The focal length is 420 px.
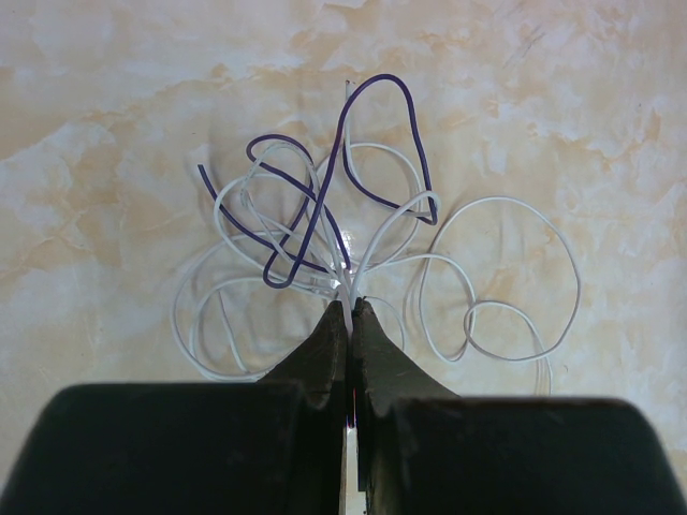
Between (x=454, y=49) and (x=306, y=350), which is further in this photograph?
(x=454, y=49)

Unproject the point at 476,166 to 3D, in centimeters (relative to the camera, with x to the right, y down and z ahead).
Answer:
(6.6, -4.7, 21.7)

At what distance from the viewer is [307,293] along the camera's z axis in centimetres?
18.4

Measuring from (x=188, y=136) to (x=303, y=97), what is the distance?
0.05m

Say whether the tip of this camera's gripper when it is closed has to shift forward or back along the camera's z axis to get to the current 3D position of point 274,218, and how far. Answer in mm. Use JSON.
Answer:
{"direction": "forward", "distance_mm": 28}

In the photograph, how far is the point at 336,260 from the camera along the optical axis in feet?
0.61

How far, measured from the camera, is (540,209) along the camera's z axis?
236 millimetres

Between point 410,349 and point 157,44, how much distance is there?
169mm

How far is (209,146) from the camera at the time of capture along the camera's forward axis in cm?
16.5

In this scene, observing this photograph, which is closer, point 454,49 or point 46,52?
point 46,52

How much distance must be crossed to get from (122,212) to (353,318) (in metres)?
0.10

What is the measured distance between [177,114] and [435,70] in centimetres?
12.3

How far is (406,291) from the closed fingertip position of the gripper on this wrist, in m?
0.06

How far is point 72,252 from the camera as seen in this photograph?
5.85 inches

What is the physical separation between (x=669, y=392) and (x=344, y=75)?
306 millimetres

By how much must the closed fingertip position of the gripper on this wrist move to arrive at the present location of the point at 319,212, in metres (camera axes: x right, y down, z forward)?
(-0.014, -0.039, 0.035)

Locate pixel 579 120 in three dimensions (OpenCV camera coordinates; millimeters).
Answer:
(136, -81, 245)

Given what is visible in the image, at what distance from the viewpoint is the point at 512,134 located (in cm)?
22.5

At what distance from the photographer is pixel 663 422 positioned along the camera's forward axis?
29.0cm

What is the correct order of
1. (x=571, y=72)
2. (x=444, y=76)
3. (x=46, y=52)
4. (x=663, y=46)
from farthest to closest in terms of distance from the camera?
1. (x=663, y=46)
2. (x=571, y=72)
3. (x=444, y=76)
4. (x=46, y=52)

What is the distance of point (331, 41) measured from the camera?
0.600 ft

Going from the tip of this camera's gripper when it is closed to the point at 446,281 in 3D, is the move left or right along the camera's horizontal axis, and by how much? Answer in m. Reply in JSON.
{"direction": "right", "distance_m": 0.048}

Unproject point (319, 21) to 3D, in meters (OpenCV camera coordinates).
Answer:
(-0.013, -0.103, 0.180)

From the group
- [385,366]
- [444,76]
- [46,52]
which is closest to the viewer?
[385,366]

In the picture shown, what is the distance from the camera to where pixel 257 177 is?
173mm

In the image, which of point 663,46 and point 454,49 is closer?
point 454,49

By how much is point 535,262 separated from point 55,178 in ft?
0.75
